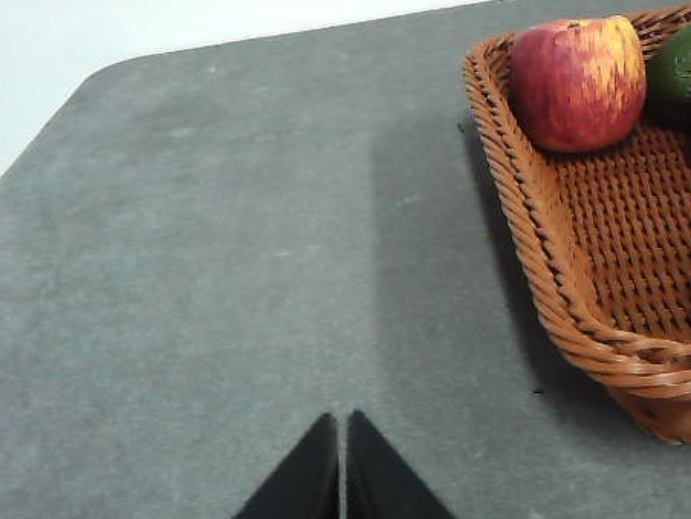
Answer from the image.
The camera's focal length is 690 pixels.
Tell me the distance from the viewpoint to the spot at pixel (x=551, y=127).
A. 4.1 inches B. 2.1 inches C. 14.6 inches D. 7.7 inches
C.
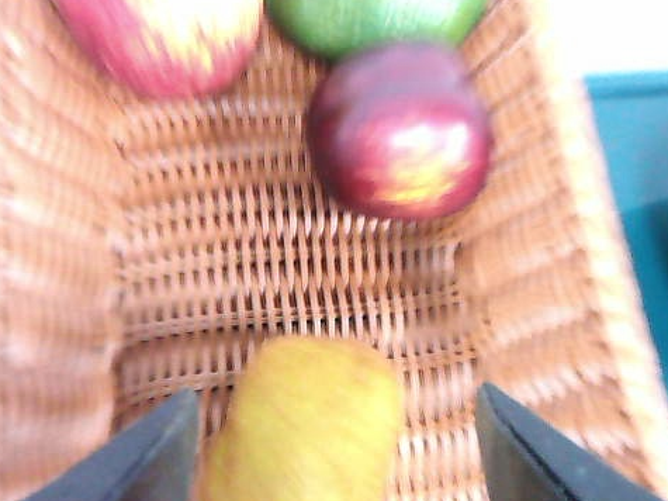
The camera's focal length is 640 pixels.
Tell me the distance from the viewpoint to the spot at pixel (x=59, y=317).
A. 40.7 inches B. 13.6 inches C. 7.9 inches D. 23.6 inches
C.
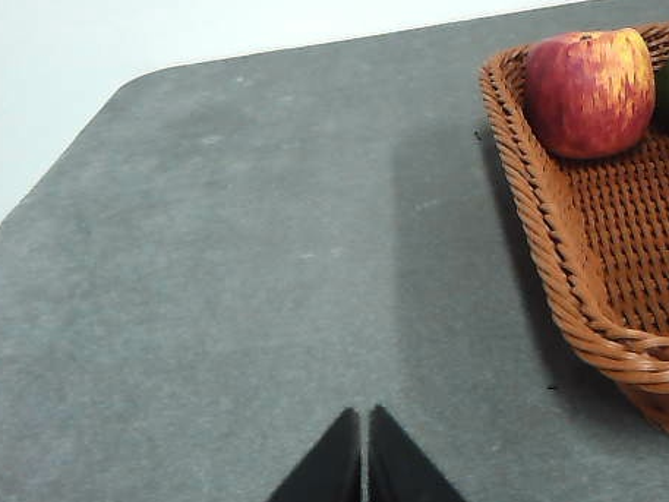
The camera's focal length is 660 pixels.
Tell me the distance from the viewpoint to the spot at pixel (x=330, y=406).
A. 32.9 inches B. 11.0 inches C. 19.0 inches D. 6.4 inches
B.
